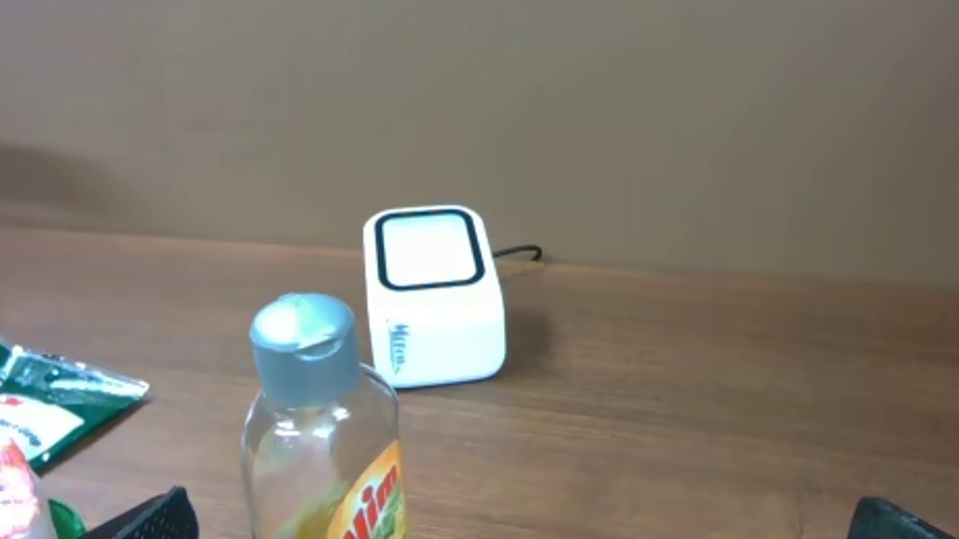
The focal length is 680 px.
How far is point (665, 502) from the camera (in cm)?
35.7
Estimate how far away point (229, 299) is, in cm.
57.6
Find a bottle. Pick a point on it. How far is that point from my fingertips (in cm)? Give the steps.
Where the fingertips would meet: at (519, 529), depth ≈ 9.5 cm
Bottle: at (322, 459), depth ≈ 20.7 cm
Ahead = object depth − fingertip depth = 20.7 − 9.5 = 11.2 cm
Right of the fingertips ≈ -6.1 cm
Down from the fingertips ≈ 2.0 cm
Distance = √(ahead² + right² + down²) = √(11.2² + (-6.1)² + 2.0²) = 12.9 cm
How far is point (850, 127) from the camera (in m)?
0.543
